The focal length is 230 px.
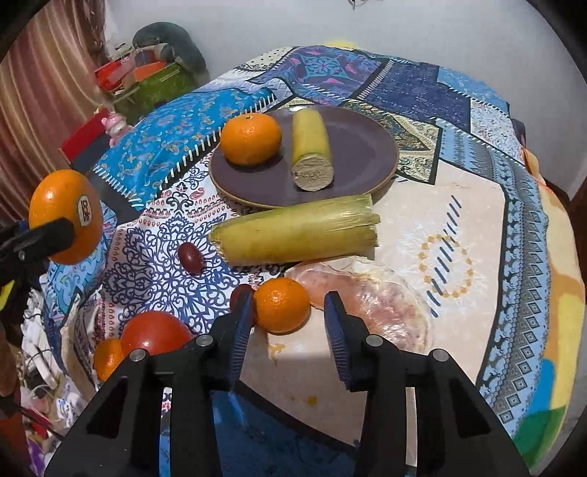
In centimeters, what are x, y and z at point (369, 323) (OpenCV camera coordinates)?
(4.7, 4.6, 11.9)

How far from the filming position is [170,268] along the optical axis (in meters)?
0.173

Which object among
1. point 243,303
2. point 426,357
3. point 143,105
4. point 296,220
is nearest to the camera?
point 426,357

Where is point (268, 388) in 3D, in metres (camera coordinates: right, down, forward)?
(-0.010, 0.084, 0.111)

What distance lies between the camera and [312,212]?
0.427ft

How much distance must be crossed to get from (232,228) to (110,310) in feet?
0.430

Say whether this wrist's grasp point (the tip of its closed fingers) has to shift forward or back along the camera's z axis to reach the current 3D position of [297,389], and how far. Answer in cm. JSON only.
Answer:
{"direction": "back", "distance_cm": 2.0}

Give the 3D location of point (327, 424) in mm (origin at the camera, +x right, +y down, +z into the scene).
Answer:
(22, 100, 94)

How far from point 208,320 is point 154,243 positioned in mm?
97

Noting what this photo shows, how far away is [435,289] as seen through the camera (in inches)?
5.25

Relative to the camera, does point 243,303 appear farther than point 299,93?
No

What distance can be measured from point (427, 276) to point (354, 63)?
48.1 centimetres

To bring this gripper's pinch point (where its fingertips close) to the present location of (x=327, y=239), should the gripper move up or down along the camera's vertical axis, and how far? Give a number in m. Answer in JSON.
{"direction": "up", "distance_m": 0.038}

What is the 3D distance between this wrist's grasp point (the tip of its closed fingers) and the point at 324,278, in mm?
28

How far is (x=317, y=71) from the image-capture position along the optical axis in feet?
1.150

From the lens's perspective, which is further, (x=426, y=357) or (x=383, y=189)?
(x=383, y=189)

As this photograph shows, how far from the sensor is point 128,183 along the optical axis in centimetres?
24.8

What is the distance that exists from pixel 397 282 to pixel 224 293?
0.375ft

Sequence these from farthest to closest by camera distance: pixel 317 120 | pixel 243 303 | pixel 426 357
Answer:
1. pixel 317 120
2. pixel 243 303
3. pixel 426 357

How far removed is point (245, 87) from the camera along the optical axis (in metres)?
0.324

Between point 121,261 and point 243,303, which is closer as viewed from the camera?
point 243,303

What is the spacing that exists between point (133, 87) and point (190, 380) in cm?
151.6

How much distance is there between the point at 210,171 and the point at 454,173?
26.3 centimetres

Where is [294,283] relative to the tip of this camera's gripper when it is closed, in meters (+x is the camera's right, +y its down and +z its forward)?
(0.004, -0.014, -0.003)

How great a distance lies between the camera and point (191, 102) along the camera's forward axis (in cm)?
30.2

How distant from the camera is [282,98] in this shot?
0.996 ft

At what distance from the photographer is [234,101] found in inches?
11.87
